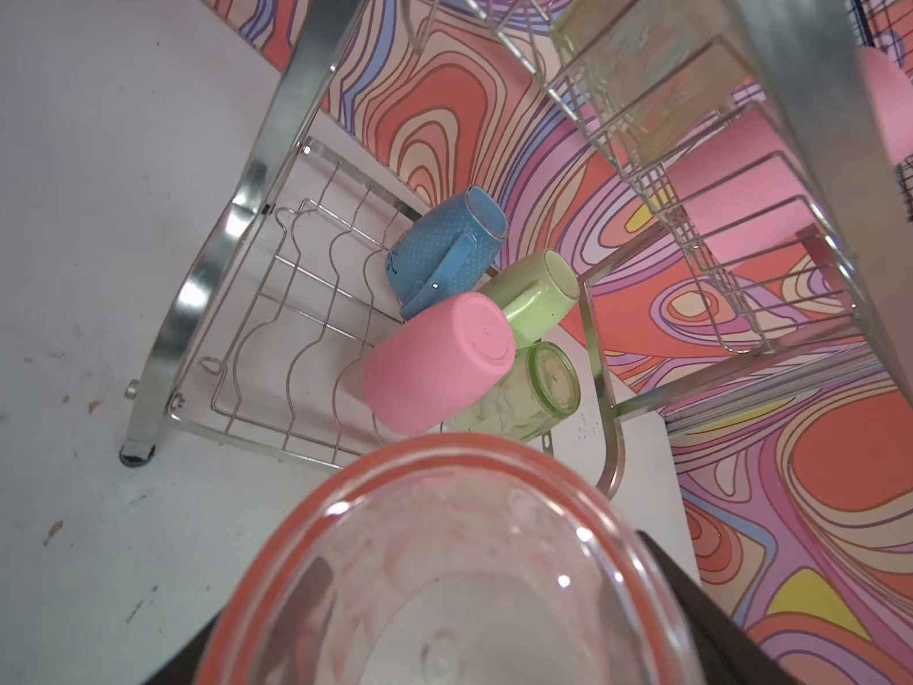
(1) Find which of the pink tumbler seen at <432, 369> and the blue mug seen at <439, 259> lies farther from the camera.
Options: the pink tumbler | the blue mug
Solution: the blue mug
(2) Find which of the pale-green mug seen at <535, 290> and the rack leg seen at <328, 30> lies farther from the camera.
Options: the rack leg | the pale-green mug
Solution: the pale-green mug
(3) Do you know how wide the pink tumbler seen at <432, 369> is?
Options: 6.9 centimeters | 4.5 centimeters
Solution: 6.9 centimeters
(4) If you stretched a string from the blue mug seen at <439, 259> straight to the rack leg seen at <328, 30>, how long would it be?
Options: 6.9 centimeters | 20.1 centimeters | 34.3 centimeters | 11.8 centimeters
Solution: 20.1 centimeters
